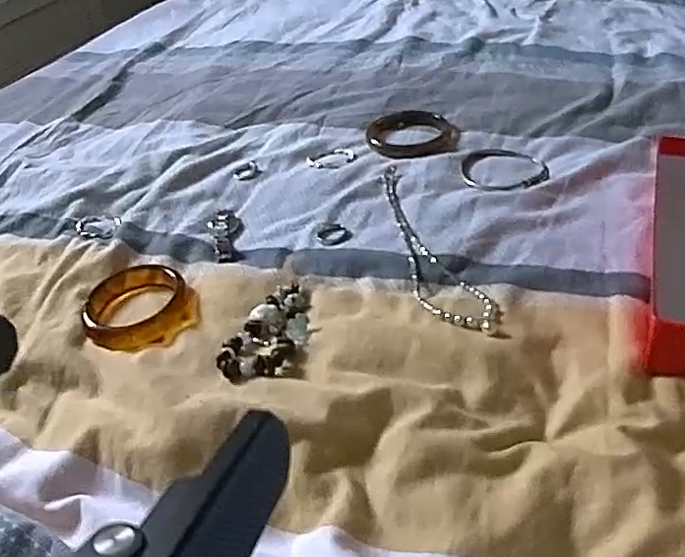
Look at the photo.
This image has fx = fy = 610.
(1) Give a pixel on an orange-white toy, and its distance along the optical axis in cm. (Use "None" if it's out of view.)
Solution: None
